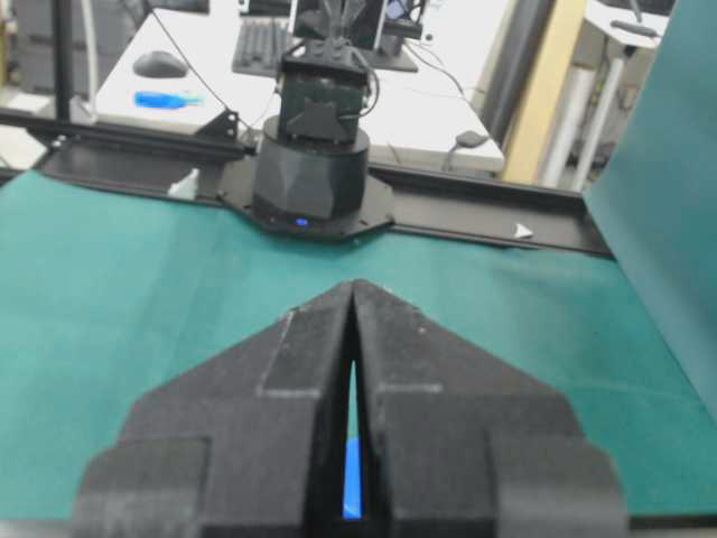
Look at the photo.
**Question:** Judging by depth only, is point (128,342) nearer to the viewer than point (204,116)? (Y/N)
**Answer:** Y.

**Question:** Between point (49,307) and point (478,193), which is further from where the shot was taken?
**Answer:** I think point (478,193).

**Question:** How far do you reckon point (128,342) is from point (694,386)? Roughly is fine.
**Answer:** Roughly 49 centimetres in a straight line.

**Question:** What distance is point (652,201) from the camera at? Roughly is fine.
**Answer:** 78 centimetres or so.

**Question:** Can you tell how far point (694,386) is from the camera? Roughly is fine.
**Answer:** Approximately 65 centimetres.

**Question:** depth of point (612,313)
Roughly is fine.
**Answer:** Maybe 74 centimetres.

